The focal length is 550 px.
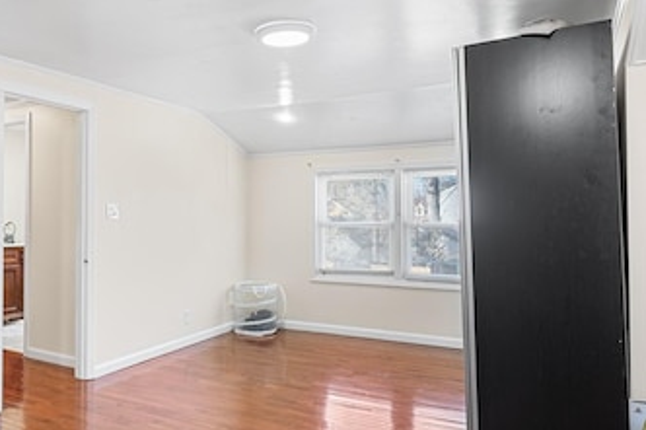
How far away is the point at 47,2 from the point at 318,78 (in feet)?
7.23

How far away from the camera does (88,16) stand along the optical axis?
2.80 m

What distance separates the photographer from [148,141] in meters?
4.88

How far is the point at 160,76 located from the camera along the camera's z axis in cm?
414

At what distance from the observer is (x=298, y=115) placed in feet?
18.4

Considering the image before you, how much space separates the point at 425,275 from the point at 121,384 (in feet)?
10.8

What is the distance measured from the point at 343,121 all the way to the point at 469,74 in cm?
264

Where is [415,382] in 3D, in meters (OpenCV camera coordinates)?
(0.69, 1.33, 4.54)

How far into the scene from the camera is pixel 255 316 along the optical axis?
6.25m

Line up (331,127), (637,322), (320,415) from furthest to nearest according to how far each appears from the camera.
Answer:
(331,127), (320,415), (637,322)

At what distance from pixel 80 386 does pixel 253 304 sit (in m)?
2.56

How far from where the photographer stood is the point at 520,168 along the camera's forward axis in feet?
9.60

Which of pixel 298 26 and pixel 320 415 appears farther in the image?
pixel 320 415

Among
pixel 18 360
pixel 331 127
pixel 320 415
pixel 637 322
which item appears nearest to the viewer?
pixel 637 322

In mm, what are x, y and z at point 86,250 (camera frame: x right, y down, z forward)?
(-1898, 281, 4142)

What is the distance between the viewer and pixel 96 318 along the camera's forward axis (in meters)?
4.22

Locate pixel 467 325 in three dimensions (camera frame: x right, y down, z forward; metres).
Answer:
(0.71, 0.57, 3.00)

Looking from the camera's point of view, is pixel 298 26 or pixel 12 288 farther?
pixel 12 288

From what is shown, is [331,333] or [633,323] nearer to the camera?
[633,323]

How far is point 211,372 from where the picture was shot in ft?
14.9

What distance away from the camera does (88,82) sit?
412 cm

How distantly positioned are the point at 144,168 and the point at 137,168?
113 mm

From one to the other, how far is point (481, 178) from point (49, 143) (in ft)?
12.1
